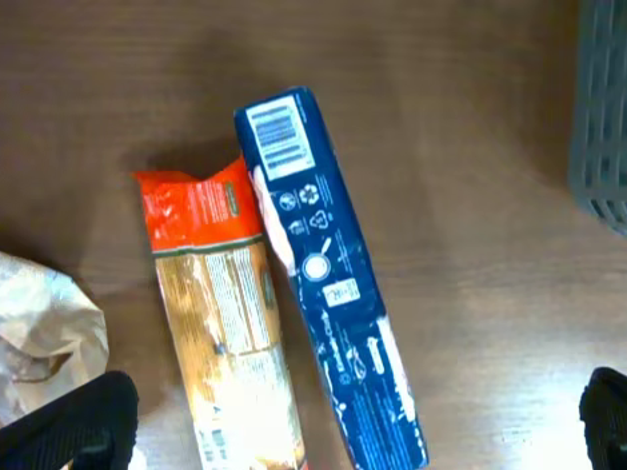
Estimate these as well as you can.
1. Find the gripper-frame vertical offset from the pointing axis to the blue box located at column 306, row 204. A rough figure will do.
3 cm down.
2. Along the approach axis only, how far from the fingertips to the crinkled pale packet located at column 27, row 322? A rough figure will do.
18 cm.
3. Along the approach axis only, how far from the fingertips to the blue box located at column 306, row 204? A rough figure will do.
18 cm.
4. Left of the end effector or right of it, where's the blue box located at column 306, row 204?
Left.
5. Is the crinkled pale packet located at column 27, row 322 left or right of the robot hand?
Left.
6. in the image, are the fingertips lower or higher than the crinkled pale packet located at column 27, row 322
Lower.
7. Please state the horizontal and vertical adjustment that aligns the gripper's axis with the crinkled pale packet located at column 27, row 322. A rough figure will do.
25 cm to the left / 12 cm down.
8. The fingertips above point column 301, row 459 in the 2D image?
Yes.
